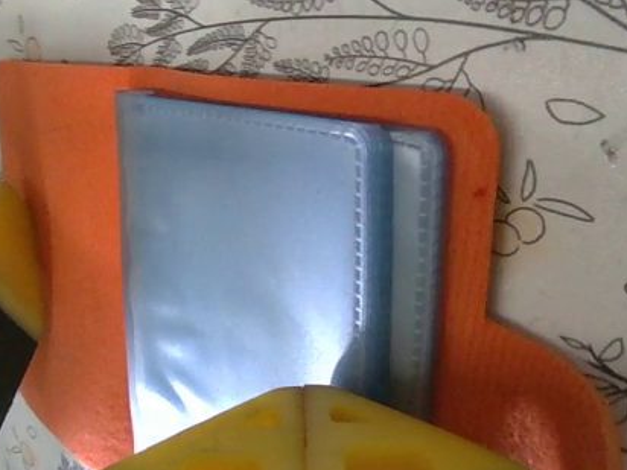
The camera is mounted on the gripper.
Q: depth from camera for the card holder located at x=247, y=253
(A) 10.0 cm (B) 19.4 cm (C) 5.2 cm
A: (A) 10.0 cm
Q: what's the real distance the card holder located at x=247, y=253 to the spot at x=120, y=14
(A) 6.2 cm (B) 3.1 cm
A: (A) 6.2 cm
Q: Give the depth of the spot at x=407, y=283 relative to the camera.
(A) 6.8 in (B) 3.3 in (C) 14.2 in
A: (B) 3.3 in
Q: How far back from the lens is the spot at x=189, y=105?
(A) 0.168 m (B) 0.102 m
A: (B) 0.102 m
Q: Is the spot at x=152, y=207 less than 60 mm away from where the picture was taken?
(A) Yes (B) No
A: (B) No
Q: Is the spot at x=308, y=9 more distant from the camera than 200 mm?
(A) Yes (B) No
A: (B) No
